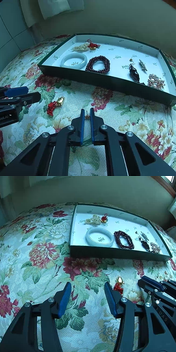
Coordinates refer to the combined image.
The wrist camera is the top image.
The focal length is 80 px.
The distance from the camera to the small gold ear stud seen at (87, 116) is 13 cm.
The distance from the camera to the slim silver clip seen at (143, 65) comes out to 17 cm.
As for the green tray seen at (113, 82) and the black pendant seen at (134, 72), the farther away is the black pendant.
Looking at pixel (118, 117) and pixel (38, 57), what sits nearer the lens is pixel (118, 117).
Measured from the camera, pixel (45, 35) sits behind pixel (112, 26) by 16 cm.
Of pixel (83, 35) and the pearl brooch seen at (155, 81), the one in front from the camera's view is the pearl brooch seen at (155, 81).
